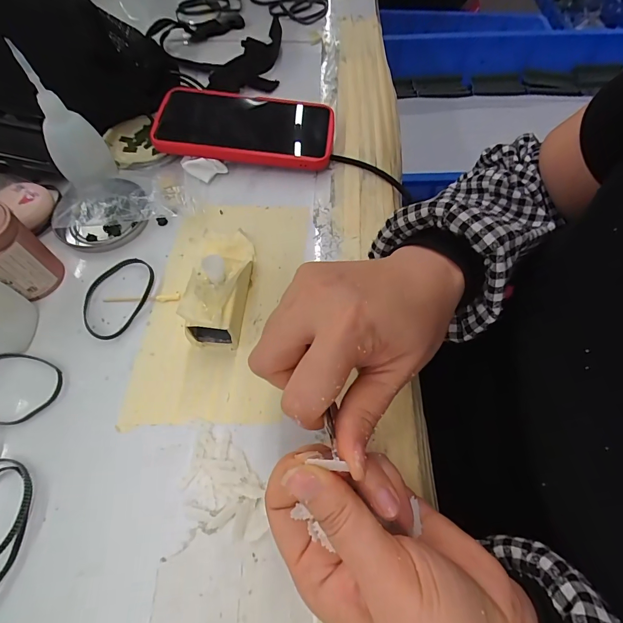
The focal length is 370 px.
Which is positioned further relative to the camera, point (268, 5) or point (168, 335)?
point (268, 5)

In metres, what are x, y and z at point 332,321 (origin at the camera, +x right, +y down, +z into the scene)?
(0.009, 0.005, 0.164)

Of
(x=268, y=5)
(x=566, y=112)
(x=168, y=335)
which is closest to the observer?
(x=168, y=335)

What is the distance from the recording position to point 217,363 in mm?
264

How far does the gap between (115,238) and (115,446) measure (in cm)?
17.6

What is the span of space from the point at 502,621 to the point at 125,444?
21.8 centimetres

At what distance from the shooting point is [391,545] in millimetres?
143

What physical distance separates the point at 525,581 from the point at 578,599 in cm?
2.3

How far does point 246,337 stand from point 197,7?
527 millimetres

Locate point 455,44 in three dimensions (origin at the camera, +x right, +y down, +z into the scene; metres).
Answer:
(0.276, -0.513, 0.710)

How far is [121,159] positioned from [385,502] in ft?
1.242

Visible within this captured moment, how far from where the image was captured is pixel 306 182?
35.8cm

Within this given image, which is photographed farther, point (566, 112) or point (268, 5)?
point (566, 112)

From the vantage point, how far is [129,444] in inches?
9.35

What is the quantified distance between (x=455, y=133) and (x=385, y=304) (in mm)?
604

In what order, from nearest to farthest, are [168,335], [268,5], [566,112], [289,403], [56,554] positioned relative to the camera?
1. [289,403]
2. [56,554]
3. [168,335]
4. [268,5]
5. [566,112]

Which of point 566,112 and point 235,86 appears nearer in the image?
point 235,86

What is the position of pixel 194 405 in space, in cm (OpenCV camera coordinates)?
(-7.8, 6.3, 24.8)

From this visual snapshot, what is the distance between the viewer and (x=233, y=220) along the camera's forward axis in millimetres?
328

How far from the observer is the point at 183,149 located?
346 mm

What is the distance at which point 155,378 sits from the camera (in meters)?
0.259

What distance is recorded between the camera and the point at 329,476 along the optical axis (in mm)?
155

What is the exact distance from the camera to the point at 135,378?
260mm
